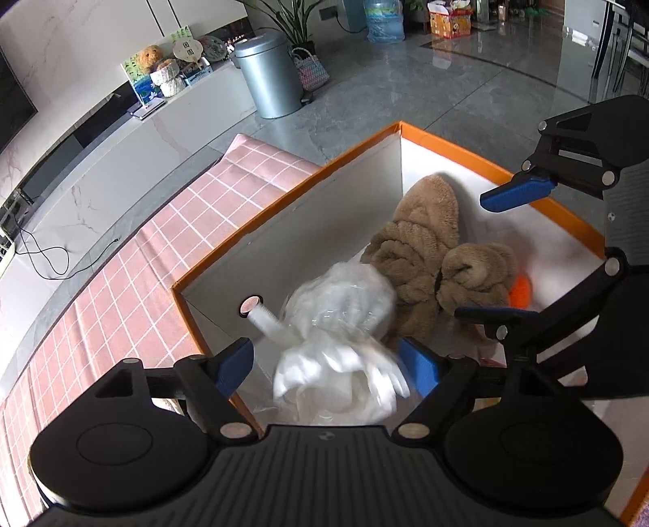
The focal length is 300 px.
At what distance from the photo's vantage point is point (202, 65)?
110.9 cm

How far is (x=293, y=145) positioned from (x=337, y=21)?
128.5cm

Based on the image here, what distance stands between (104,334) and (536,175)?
432mm

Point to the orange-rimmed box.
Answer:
(284,200)

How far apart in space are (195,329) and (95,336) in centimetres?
26.9

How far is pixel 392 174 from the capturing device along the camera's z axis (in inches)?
9.52

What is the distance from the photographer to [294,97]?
123.4 cm

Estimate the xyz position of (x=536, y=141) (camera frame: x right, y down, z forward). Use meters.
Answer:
(0.821, -0.505, 0.897)

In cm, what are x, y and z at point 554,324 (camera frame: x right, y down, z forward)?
(9.0, 2.1, 9.3)

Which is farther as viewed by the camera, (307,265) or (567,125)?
(307,265)

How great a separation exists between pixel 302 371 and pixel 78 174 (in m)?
1.389

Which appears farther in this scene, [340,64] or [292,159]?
[340,64]

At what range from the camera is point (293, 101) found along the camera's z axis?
125.0cm

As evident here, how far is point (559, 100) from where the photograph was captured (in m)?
1.044

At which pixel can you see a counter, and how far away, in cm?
(134, 251), 35.5 cm

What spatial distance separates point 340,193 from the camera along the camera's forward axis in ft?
0.702

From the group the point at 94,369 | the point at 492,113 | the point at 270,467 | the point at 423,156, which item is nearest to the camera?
the point at 270,467

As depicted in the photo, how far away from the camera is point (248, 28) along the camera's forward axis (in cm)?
121.7

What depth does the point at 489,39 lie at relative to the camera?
5.211ft
